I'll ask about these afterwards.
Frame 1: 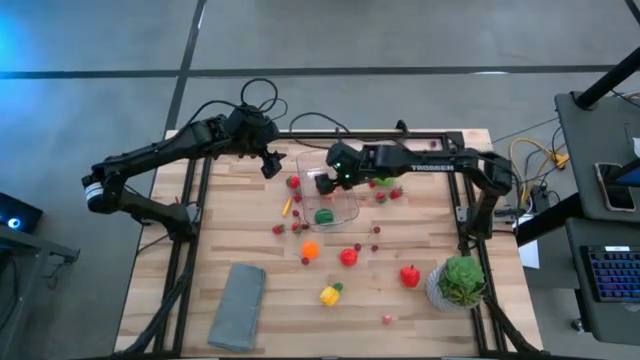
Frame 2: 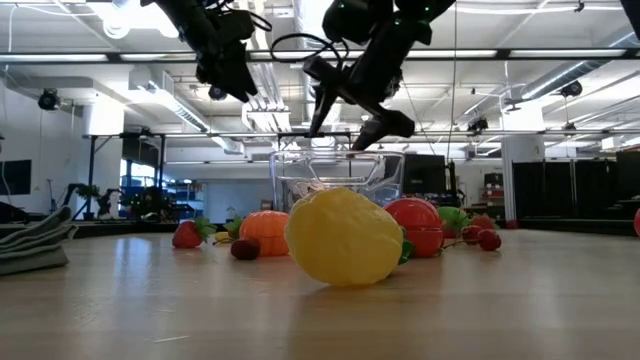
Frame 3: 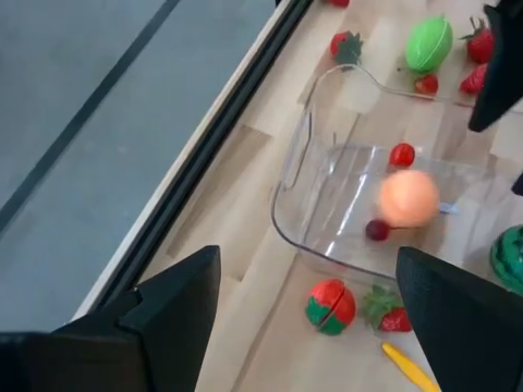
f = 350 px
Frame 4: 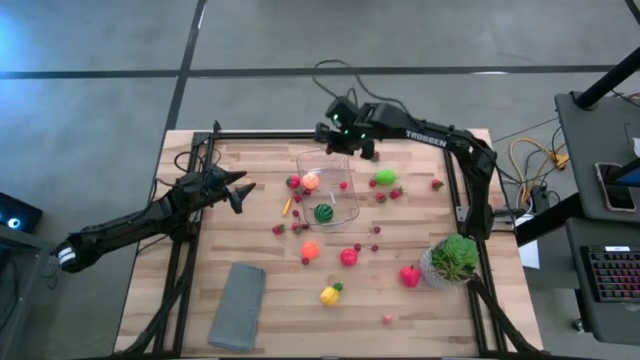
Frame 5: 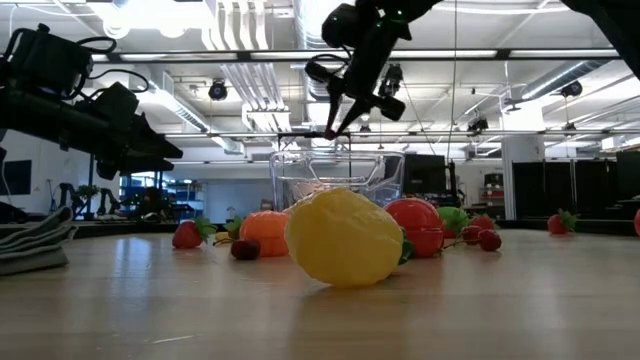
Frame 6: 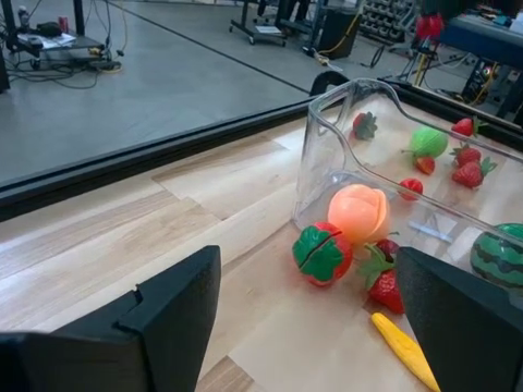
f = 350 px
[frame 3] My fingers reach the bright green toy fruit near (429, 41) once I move 15.7 centimetres to the right, 8.8 centimetres up and 32.9 centimetres forward.
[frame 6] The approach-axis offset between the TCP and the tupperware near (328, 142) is 17.6 centimetres.
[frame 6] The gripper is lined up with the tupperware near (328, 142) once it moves 2.9 centimetres to the right and 0.4 centimetres up.
